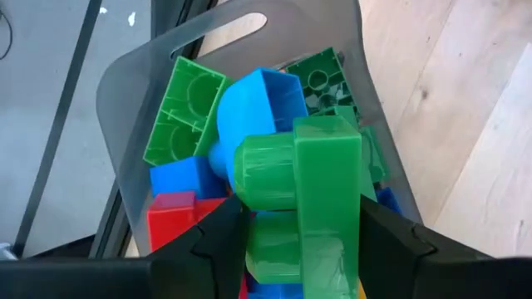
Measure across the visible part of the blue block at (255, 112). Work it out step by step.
Physical span ≈ 6.2 cm
Opposite edges: (210, 160), (293, 74)
Span in the image = sqrt((293 - 210)^2 + (160 - 74)^2) = 120 px
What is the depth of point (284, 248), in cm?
9.1
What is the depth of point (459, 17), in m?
0.17
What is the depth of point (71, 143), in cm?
136.6
